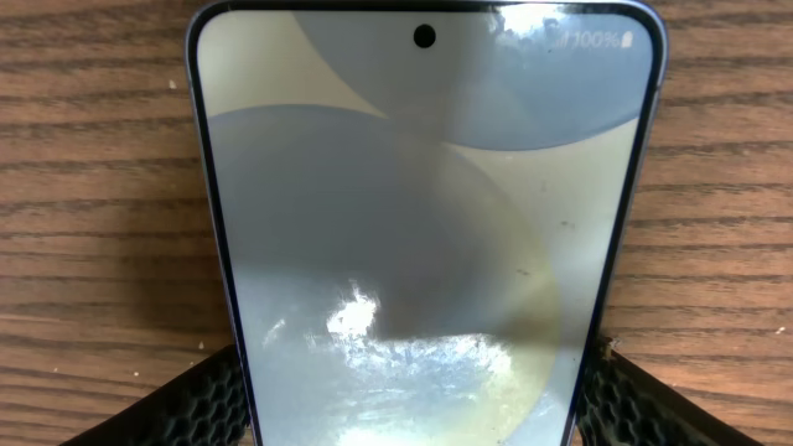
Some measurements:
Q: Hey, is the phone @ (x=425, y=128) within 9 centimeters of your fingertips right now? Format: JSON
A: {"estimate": true}
